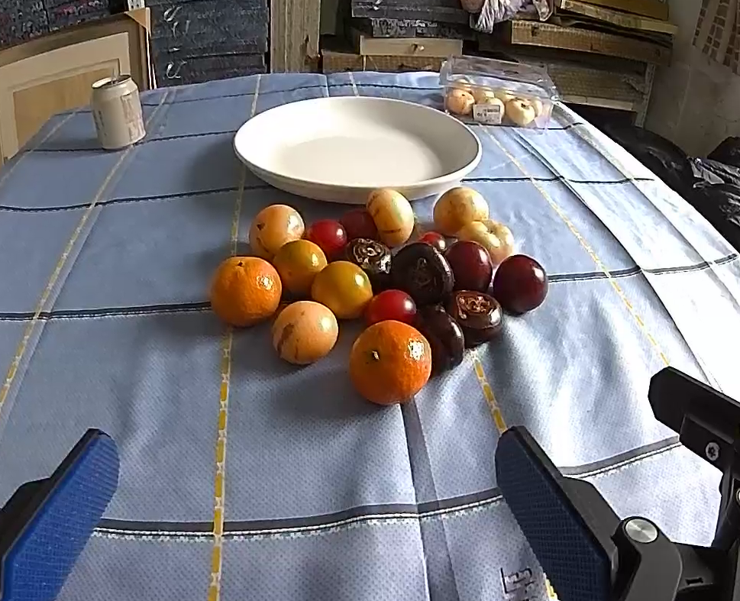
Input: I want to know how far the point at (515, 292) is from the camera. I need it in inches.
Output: 12.7in
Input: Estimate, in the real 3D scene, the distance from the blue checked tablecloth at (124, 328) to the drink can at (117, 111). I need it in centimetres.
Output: 34.9cm
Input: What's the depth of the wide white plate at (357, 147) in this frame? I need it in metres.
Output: 0.518m
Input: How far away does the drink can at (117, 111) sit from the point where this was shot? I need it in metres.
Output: 0.488m
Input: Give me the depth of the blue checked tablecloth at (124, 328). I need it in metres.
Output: 0.297m
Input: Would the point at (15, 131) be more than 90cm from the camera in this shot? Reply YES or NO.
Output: YES
